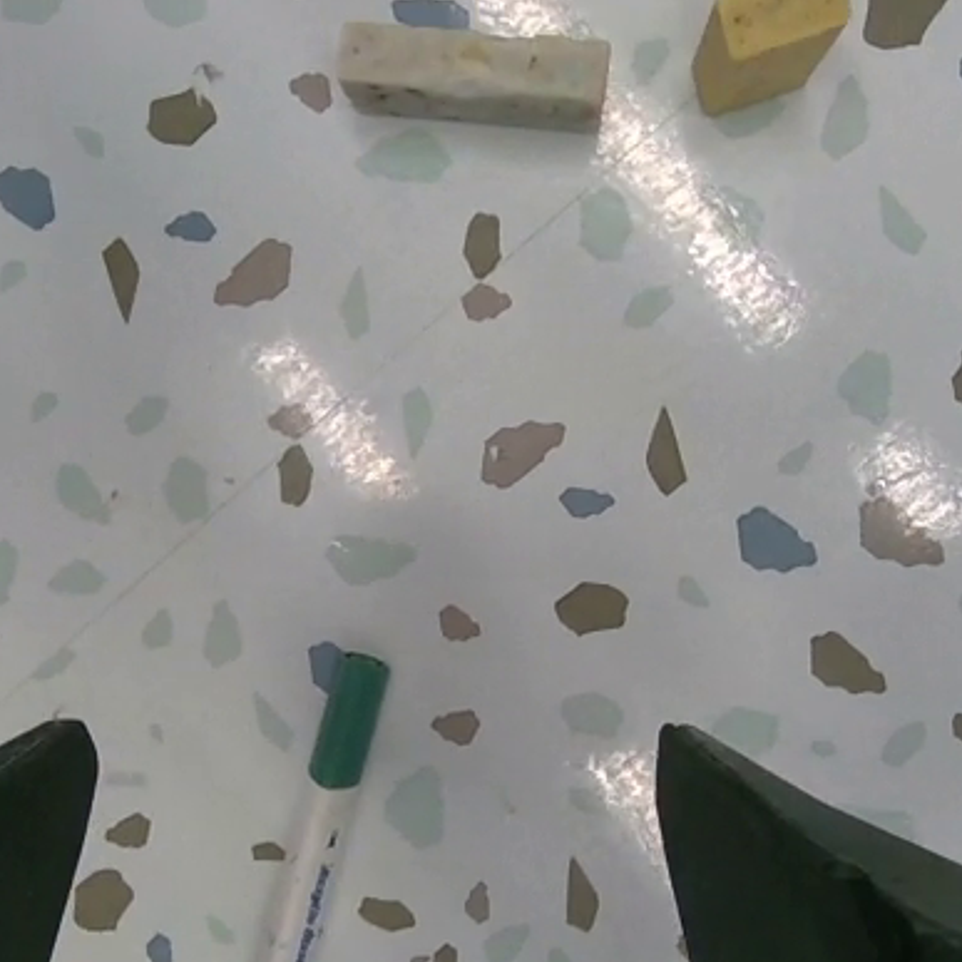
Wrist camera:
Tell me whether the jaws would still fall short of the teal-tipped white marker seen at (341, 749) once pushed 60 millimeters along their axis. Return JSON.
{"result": false}
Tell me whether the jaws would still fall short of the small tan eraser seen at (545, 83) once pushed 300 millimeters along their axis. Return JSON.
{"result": false}
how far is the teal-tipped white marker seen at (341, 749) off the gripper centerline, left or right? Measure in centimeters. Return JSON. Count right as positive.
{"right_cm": -1.1}
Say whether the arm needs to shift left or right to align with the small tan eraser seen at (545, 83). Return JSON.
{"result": "right"}
